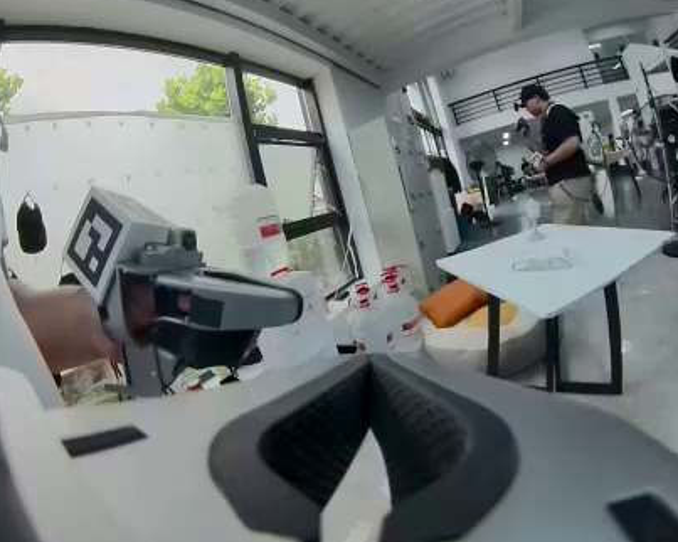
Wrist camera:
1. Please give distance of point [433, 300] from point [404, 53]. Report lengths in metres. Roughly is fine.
Point [433, 300] and point [404, 53] are 3.1 meters apart.
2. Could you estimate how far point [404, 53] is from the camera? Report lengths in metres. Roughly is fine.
The z-distance from the camera to point [404, 53] is 2.4 meters.
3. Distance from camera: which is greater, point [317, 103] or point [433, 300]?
Ranking point [317, 103] and point [433, 300] by depth, the farther comes out as point [317, 103].
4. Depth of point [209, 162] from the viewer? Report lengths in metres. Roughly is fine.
The z-distance from the camera to point [209, 162] is 1.6 meters.
